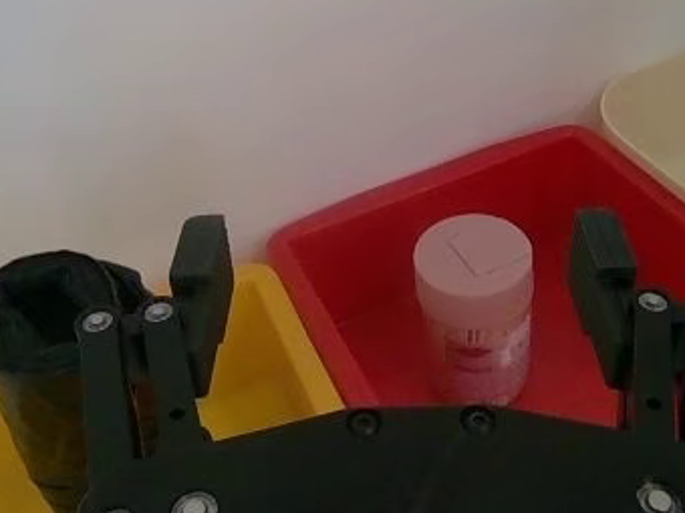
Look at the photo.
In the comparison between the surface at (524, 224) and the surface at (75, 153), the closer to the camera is the surface at (75, 153).
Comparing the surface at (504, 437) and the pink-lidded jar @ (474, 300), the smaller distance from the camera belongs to the surface at (504, 437).
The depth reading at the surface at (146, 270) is 361 mm.
